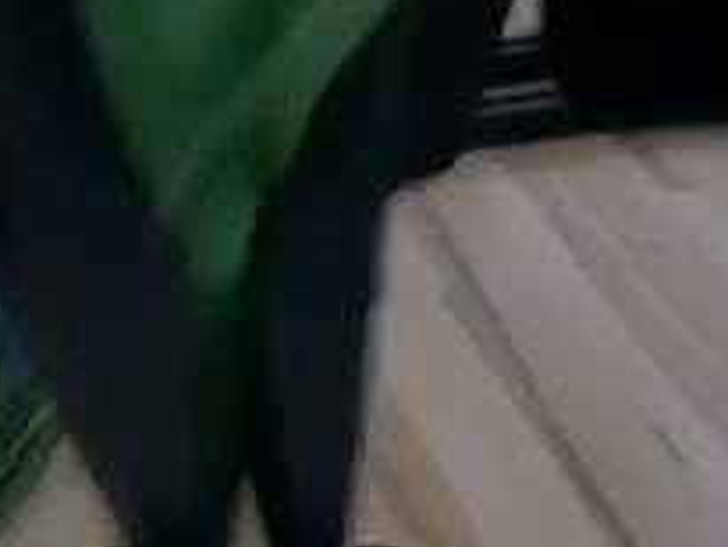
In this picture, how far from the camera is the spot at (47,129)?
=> 8.1 cm.
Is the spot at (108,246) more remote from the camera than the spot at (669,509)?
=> No.
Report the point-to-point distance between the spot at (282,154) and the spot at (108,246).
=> 1.5 cm.
